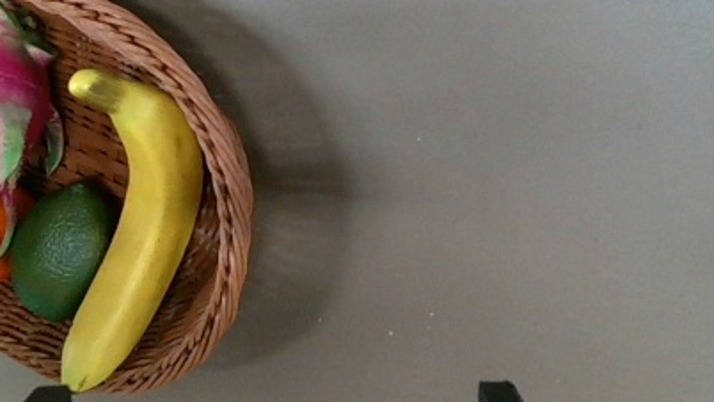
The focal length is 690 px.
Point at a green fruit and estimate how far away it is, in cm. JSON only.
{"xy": [63, 237], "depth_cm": 40.4}
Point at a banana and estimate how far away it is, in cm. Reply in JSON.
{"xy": [162, 148], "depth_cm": 37.3}
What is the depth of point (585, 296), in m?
0.371
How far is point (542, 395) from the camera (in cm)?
39.2
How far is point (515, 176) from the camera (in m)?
0.370
